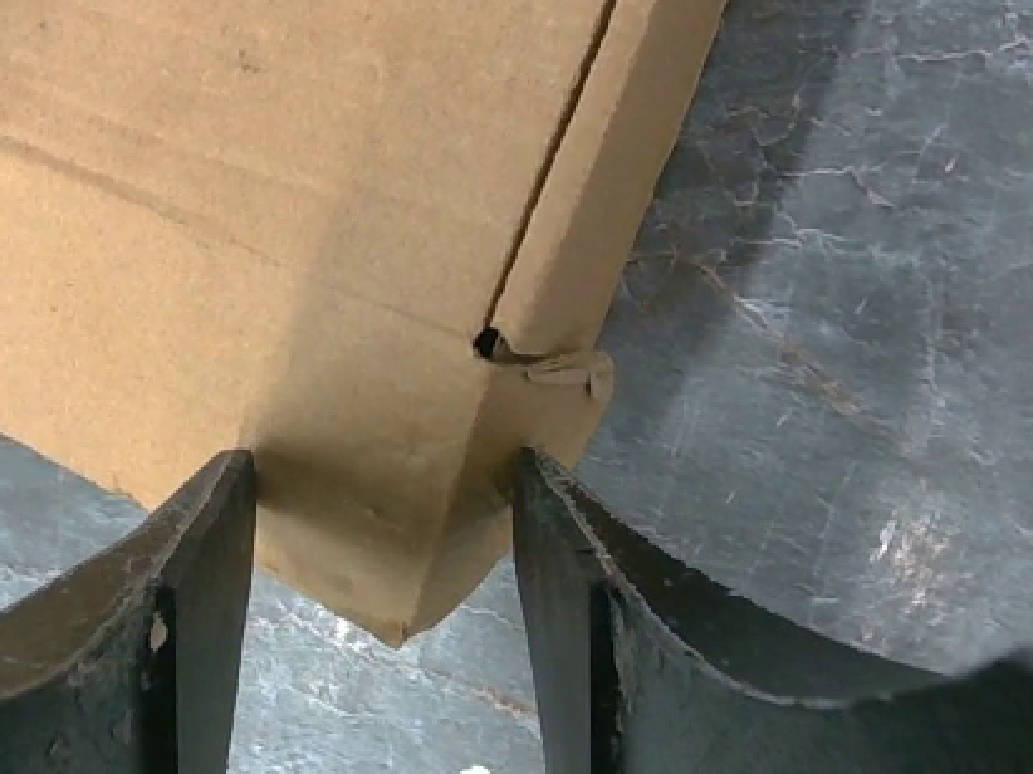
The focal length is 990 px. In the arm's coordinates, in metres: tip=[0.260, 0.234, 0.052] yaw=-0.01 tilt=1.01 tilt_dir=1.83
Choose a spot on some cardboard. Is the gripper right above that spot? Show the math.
Cardboard: at (184, 106)
Going straight down, the gripper lands at: (380, 478)
Gap right in the image ≈ -0.025 m
Gap up in the image ≈ 0.056 m
Image right, in the arm's axes = (cos(yaw), sin(yaw)) = (cos(-0.01), sin(-0.01)) = (1.000, -0.010)
Image up, in the arm's axes = (-sin(yaw), cos(yaw)) = (0.010, 1.000)
Move = gap right × image right + gap up × image up = -0.025 × (1.000, -0.010) + 0.056 × (0.010, 1.000) = (-0.024, 0.056) m
New position = tip + move = (0.260, 0.234) + (-0.024, 0.056) = (0.236, 0.290) m
Length of the move = √((-0.024)² + 0.056²) = 0.061 m
Lined up (within 0.02 m)? 0.061 ≥ 0.02, so no
